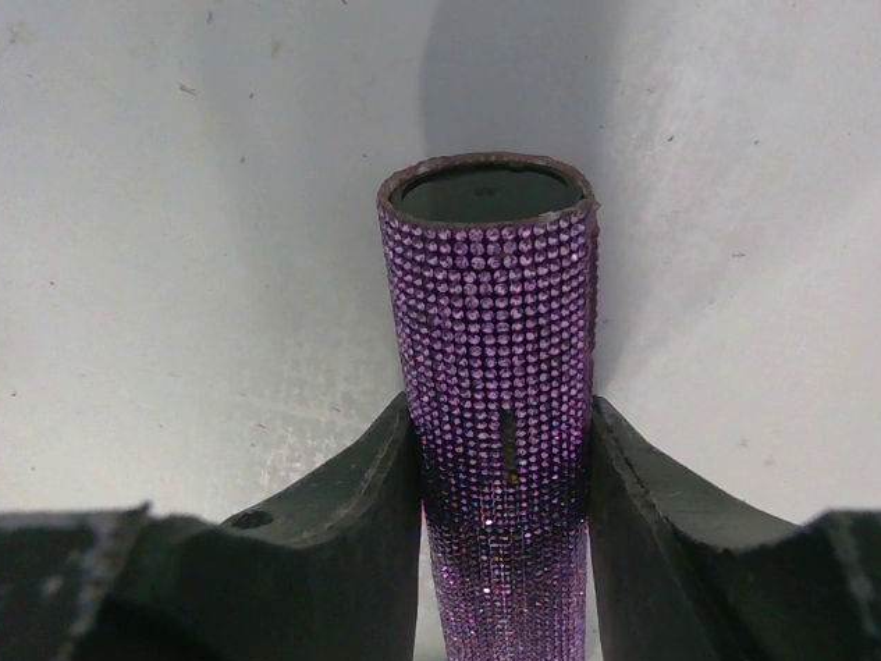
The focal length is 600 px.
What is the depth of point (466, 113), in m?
0.111
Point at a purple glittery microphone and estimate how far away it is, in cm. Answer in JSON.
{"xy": [493, 308], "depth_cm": 9.5}
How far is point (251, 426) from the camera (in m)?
0.153
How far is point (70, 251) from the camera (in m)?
0.123
